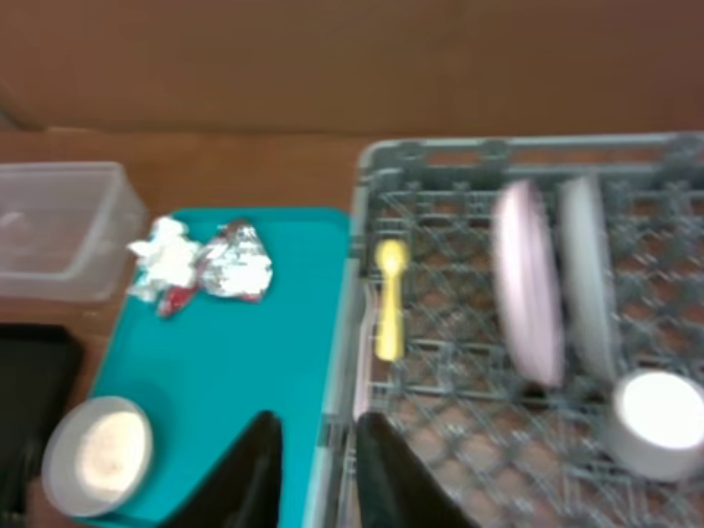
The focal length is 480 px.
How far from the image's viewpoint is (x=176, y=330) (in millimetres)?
602

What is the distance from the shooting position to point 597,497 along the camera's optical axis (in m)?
0.434

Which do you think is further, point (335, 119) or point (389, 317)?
point (335, 119)

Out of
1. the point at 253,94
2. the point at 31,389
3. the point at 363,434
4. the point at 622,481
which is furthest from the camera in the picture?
the point at 253,94

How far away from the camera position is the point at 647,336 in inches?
19.48

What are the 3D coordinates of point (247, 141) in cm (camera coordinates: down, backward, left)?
(-19.9, -76.2, 17.1)

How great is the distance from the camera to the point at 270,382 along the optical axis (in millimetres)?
549

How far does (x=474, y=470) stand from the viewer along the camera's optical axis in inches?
17.75

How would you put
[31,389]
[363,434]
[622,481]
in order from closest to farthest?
[363,434]
[622,481]
[31,389]

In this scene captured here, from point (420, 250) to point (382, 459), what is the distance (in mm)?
516

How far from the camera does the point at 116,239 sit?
643mm

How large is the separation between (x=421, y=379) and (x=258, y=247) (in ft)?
0.863

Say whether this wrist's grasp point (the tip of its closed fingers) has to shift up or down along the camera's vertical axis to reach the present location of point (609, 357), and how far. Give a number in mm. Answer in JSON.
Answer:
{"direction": "down", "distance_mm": 36}

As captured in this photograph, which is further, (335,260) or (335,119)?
(335,119)

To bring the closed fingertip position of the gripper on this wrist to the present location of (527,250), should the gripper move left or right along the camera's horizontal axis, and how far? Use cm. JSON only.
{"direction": "right", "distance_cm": 14.1}

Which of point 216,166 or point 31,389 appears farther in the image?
point 216,166

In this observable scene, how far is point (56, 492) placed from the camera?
1.570 ft

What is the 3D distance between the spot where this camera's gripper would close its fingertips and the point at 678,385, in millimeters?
375

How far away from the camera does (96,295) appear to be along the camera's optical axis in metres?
0.619

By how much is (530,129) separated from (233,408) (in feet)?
1.740

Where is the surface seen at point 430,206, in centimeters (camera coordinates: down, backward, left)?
(-7.2, -60.4, -9.7)

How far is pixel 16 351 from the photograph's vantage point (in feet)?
2.043

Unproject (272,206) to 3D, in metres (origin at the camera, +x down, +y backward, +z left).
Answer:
(-0.084, -0.686, 0.117)

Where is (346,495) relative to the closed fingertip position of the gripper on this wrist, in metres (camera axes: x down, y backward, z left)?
(0.186, -0.359, -0.002)

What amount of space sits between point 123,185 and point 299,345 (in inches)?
13.38

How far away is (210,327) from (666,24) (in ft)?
2.008

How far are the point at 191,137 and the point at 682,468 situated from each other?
764mm
